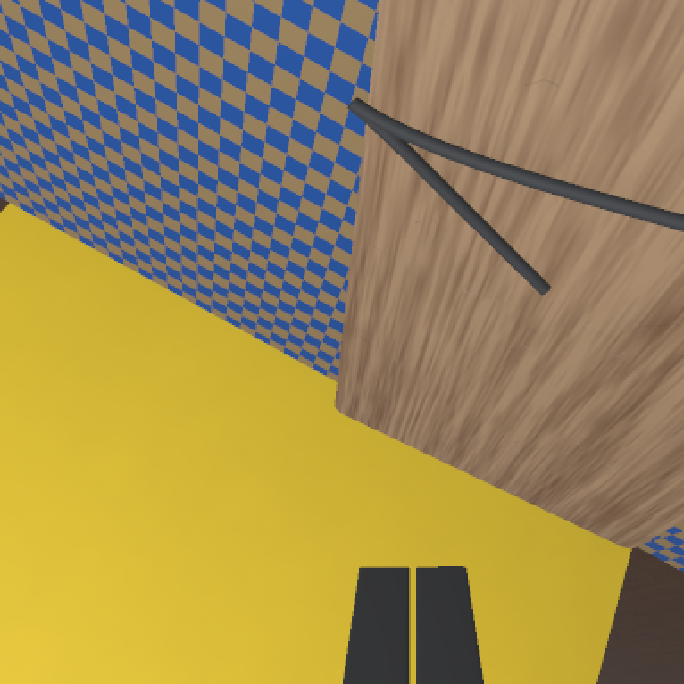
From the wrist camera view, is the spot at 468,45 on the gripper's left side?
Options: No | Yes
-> No
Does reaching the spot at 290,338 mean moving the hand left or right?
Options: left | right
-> left
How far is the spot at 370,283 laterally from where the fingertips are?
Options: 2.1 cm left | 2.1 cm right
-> 2.1 cm left
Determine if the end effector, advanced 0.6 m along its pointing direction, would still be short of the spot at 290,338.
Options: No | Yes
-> No
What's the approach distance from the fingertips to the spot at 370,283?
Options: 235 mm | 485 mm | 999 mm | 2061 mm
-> 235 mm
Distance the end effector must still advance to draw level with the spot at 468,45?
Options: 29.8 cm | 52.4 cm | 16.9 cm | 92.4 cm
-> 16.9 cm
